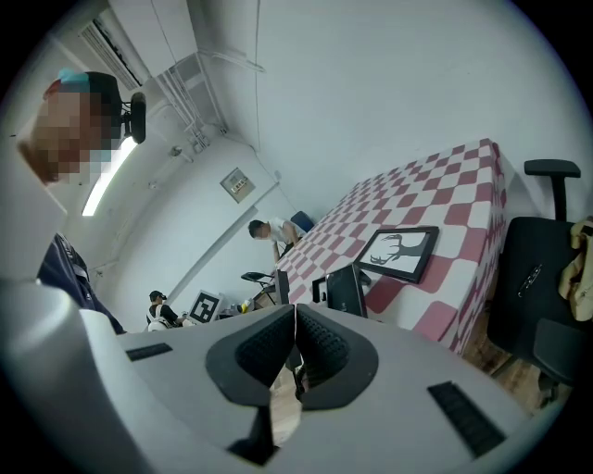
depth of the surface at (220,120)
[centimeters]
About 196.8 cm.
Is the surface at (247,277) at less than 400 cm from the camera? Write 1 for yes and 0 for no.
1
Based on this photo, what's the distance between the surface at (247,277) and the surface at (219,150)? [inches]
About 97.5 in.
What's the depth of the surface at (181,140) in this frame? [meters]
About 1.684 m.
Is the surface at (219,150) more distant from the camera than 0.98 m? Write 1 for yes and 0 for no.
1
